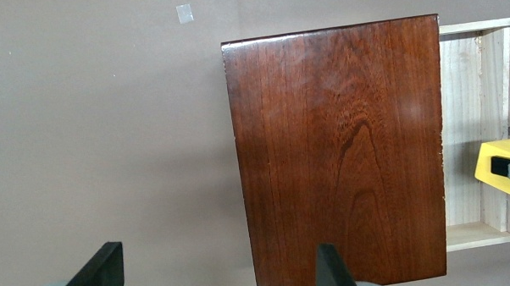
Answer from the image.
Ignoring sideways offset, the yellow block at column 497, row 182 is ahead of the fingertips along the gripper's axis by 26.7 cm.
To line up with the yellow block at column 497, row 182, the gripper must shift right.
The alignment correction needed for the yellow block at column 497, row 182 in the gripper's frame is 35.1 cm to the right and 3.5 cm down.
